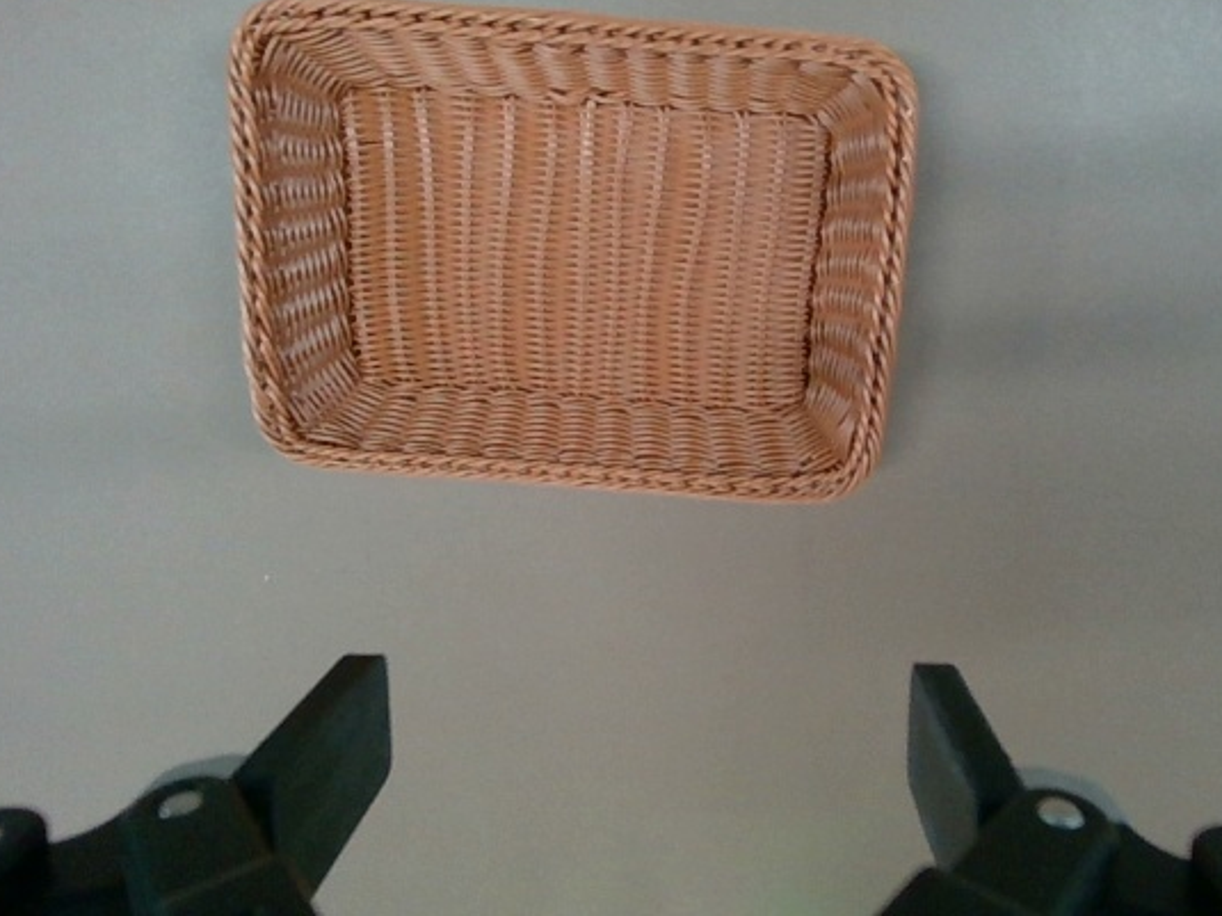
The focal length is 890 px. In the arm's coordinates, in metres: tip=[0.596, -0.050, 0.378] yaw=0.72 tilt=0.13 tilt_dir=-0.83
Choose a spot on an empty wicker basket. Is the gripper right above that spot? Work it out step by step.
Empty wicker basket: at (574, 26)
Where the gripper would land: (686, 343)
Offset right in the picture ≈ -0.049 m
Offset up in the picture ≈ 0.172 m
Picture right, in the arm's axes = (cos(yaw), sin(yaw)) = (cos(0.72), sin(0.72)) = (0.752, 0.659)
Picture up, in the arm's axes = (-sin(yaw), cos(yaw)) = (-0.659, 0.752)
Move = offset right × picture right + offset up × picture up = -0.049 × (0.752, 0.659) + 0.172 × (-0.659, 0.752) = (-0.150, 0.097) m
New position = tip + move = (0.596, -0.050) + (-0.150, 0.097) = (0.446, 0.047) m
Distance to move = √((-0.150)² + 0.097²) = 0.179 m
Lined up (within 0.02 m)? 0.179 ≥ 0.02, so no
